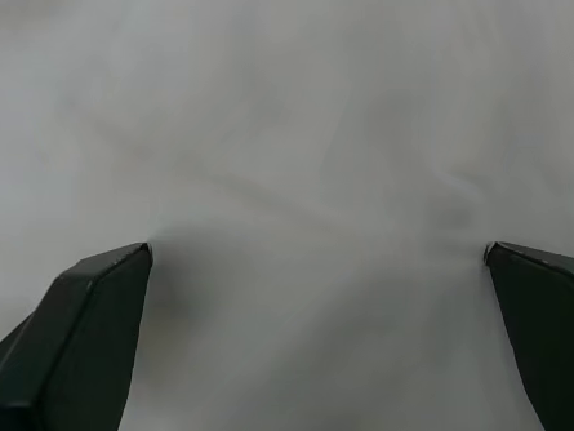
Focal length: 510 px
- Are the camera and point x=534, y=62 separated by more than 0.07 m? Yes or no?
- Yes
